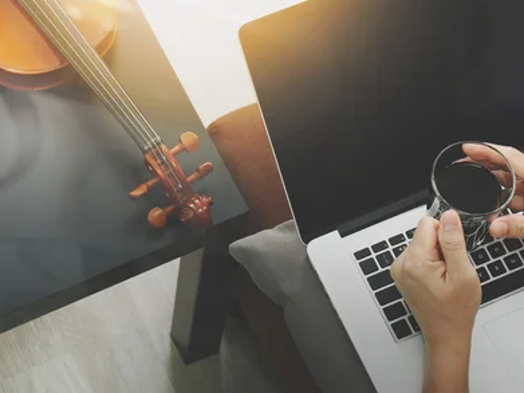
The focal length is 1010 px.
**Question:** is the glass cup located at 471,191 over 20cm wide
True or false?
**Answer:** false

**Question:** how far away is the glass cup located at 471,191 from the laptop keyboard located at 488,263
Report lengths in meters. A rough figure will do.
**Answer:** Looks like 0.16m.

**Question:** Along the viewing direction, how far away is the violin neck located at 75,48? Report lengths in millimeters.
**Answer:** Around 1054mm.

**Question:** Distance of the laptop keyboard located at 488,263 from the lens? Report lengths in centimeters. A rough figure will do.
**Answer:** The depth is 109cm.

